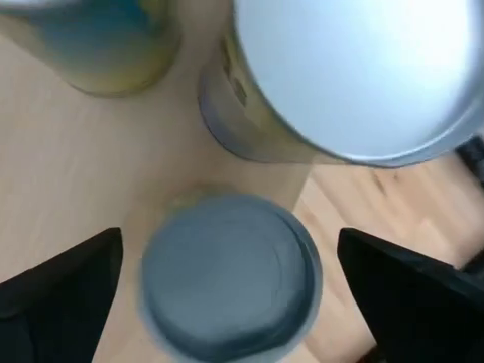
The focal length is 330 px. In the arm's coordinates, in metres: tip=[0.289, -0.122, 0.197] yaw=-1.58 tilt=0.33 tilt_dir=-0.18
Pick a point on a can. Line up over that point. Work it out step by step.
Can: pixel (107, 40)
Spot straight below the gripper: (231, 232)
Gap right in the picture ≈ -0.039 m
Gap up in the picture ≈ 0.060 m
Picture right, in the arm's axes = (cos(yaw), sin(yaw)) = (cos(-1.58), sin(-1.58)) = (-0.009, -1.000)
Picture up, in the arm's axes = (-sin(yaw), cos(yaw)) = (1.000, -0.009)
Move = gap right * picture right + gap up * picture up = -0.039 * (-0.009, -1.000) + 0.060 * (1.000, -0.009) = (0.060, 0.038) m
Target = tip + move = (0.289, -0.122) + (0.060, 0.038) = (0.349, -0.084) m
Distance to move = sqrt(0.060^2 + 0.038^2) = 0.071 m
Lined up to begin with (within 0.02 m)? 0.071 >= 0.02, so no
